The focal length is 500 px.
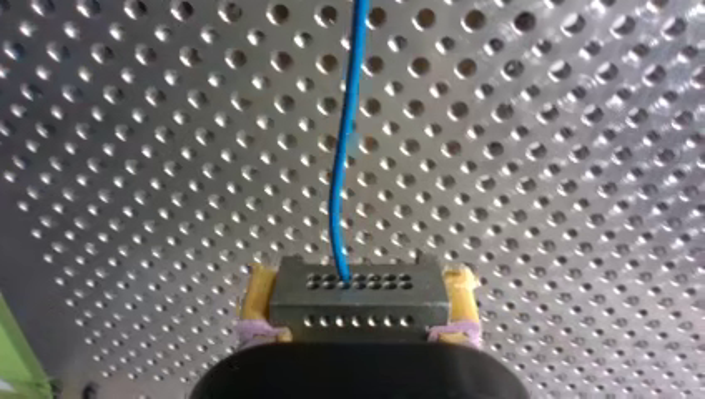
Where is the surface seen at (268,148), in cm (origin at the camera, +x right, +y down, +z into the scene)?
(-4.2, -3.2, 24.5)

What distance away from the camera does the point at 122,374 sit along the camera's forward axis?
14.69 inches

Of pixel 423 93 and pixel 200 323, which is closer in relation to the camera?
pixel 423 93

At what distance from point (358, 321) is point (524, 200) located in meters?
0.170

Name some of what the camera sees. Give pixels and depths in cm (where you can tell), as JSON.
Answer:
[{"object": "thin blue cable", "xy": [338, 167]}, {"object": "perforated metal table", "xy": [539, 167], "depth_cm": 24.3}]

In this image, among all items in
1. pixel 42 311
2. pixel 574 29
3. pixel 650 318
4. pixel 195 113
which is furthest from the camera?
pixel 42 311

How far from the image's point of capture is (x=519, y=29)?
0.206 meters

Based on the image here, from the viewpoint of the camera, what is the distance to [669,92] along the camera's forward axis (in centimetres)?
21.9

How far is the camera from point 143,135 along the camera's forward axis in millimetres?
245

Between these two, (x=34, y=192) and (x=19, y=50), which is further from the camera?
(x=34, y=192)

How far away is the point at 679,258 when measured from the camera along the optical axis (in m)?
0.273

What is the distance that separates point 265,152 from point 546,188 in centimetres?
14.1

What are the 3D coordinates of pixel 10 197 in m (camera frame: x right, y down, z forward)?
(-0.187, -0.009, 0.273)

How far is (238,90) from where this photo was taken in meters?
0.227

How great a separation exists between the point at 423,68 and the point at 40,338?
32.0 cm

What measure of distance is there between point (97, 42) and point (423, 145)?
15.2 centimetres

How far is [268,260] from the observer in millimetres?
292

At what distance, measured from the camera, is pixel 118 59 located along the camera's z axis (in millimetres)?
222
